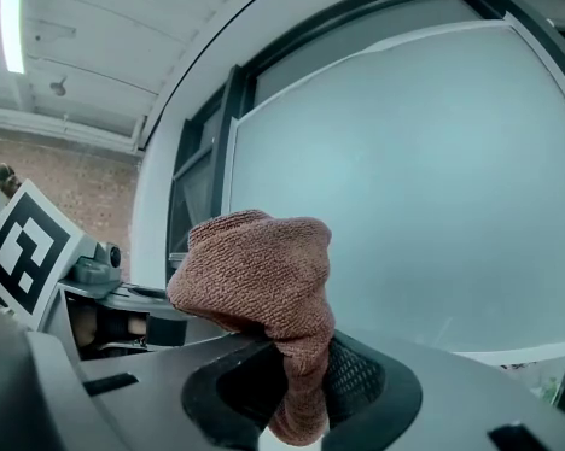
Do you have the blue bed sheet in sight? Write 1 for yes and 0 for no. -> 0
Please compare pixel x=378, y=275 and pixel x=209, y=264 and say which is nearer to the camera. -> Closer: pixel x=209, y=264
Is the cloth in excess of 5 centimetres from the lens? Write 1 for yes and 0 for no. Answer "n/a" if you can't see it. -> 1
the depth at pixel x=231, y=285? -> Approximately 7.0 centimetres.
